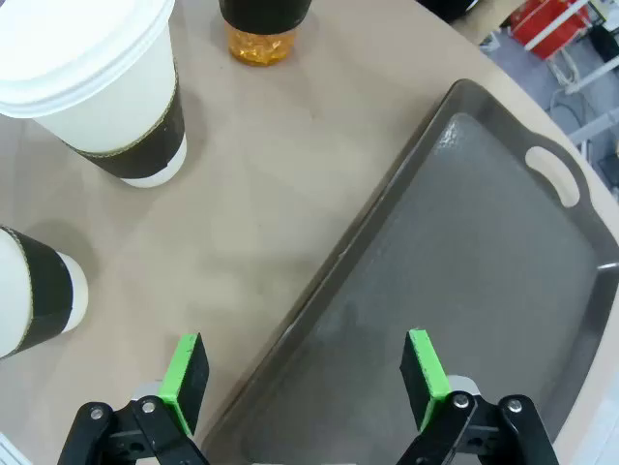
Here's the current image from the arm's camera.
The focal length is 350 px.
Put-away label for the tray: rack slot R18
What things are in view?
Grey tray, paper cups, container with amber contents, table, gripper fingers
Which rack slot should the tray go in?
The tray should go in rack slot R18.
In this picture, how far from the camera is the white-lidded paper cup at pixel (x=96, y=87)?
9.4 centimetres
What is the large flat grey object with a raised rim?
It is a serving tray with a cut-out handle.
Which of these two is further from the camera: the surface at (x=108, y=123), the surface at (x=338, y=325)?
The surface at (x=338, y=325)
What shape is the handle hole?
An elongated oval
